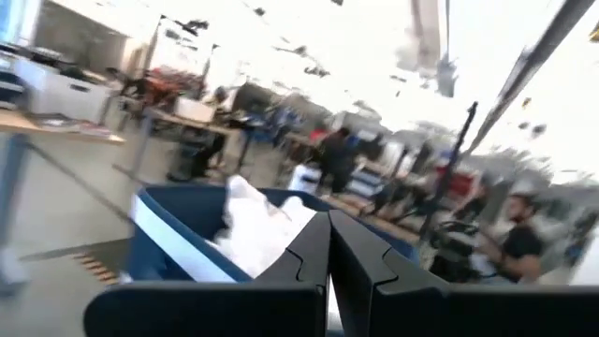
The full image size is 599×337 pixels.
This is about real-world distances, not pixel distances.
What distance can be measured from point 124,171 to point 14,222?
5.458ft

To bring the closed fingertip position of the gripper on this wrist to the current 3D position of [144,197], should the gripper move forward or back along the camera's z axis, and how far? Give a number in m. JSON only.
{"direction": "forward", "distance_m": 0.213}

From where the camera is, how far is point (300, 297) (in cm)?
3.5

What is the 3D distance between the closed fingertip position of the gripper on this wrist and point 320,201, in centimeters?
50.1

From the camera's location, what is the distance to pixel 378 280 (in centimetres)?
6.0

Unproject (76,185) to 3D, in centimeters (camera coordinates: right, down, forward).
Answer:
(-206.4, 13.1, 274.3)

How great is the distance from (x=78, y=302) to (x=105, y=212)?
1158 millimetres

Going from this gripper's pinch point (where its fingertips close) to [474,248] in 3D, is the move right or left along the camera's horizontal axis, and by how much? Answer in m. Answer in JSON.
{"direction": "right", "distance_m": 0.350}

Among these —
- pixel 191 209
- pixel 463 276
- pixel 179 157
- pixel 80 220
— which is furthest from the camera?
pixel 179 157

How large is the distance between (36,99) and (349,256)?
184.0cm

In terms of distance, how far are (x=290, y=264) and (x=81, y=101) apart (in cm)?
185.9

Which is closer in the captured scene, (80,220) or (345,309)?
(345,309)

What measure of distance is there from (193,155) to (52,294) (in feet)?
8.265

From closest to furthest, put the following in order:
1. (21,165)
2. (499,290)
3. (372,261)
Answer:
(499,290) < (372,261) < (21,165)

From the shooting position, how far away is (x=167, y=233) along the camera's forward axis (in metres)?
0.292

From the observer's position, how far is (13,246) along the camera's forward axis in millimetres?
1706

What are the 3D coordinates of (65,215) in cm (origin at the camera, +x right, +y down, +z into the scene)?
(-172.7, 32.4, 219.3)

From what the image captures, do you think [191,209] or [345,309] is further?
[191,209]

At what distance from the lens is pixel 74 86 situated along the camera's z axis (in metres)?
1.465

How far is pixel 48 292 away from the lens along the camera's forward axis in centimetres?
147.7

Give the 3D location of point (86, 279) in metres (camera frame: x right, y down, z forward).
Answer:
(-1.185, 0.594, 1.649)

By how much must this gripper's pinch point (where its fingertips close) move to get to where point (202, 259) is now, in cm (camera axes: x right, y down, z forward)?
(-9.7, 5.8, 15.4)

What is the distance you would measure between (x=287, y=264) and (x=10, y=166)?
1980mm

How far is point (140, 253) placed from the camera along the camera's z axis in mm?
318

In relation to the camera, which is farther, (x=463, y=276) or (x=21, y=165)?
(x=21, y=165)

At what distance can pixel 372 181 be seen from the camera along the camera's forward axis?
9.437ft

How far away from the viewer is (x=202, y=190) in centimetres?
43.9
